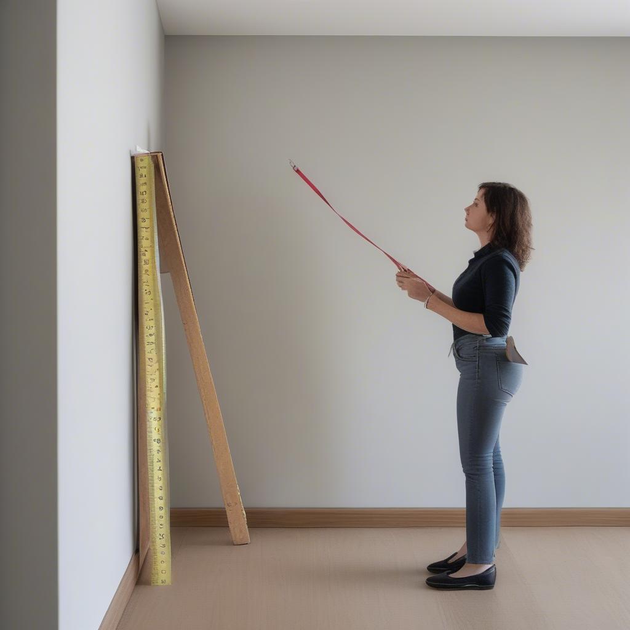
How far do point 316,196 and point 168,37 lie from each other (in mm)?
988

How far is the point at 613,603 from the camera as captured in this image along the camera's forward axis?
2365 mm

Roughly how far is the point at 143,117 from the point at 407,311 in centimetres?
143

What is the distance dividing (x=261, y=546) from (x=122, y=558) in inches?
29.9

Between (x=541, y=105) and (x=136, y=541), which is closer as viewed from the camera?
(x=136, y=541)

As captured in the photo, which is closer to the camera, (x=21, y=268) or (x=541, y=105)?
(x=21, y=268)

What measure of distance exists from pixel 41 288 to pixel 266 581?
5.00 ft

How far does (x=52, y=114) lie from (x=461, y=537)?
2.41 m

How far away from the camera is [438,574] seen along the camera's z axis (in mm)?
2531

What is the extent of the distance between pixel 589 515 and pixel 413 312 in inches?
48.9

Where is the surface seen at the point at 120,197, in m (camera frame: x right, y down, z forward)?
(-0.63, -0.38, 2.23)

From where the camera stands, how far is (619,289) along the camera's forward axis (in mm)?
3158

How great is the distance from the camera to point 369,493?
10.4ft

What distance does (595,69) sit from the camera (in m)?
3.13

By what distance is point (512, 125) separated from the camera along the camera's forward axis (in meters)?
3.14

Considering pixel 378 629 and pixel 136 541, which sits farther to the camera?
pixel 136 541

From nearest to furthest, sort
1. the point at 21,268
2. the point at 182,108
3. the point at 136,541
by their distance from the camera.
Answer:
the point at 21,268 → the point at 136,541 → the point at 182,108

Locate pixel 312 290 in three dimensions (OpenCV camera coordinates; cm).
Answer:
(-1, -11, 315)

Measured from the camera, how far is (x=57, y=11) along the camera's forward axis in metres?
1.52

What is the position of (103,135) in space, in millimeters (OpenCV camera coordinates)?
(-608, -516, 1955)

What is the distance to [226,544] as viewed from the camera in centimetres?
292

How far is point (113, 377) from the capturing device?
2.12 meters

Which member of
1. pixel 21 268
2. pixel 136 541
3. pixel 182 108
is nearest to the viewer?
pixel 21 268
